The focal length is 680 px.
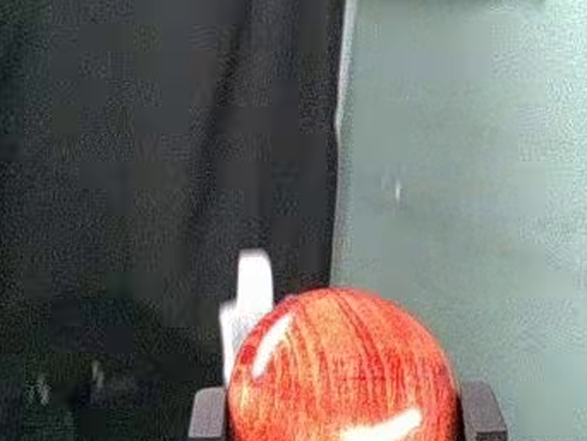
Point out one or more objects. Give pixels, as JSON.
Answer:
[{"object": "bowl", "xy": [342, 438]}]

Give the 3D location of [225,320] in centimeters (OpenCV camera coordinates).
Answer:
(-3.5, 5.1, 35.5)

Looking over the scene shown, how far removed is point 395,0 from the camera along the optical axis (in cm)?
91.9

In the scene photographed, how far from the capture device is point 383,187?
983 millimetres

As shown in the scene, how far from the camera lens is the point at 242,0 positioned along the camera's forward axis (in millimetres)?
905

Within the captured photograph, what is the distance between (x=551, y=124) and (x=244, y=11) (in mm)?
430

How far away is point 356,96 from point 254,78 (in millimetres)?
157

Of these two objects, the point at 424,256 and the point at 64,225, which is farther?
the point at 424,256

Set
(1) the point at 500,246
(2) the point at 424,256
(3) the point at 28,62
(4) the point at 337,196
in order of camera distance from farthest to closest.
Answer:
(4) the point at 337,196
(2) the point at 424,256
(1) the point at 500,246
(3) the point at 28,62

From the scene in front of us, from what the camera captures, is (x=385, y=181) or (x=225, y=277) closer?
(x=385, y=181)

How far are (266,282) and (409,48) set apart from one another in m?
0.621

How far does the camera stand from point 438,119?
90.1 cm

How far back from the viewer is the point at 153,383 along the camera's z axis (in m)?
0.750

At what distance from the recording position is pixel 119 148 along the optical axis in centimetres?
89.1

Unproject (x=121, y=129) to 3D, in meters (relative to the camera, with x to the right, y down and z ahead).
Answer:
(-0.227, -0.120, 0.883)

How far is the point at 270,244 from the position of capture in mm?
1044

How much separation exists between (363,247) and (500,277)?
0.227 m

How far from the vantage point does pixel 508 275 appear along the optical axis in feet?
2.831
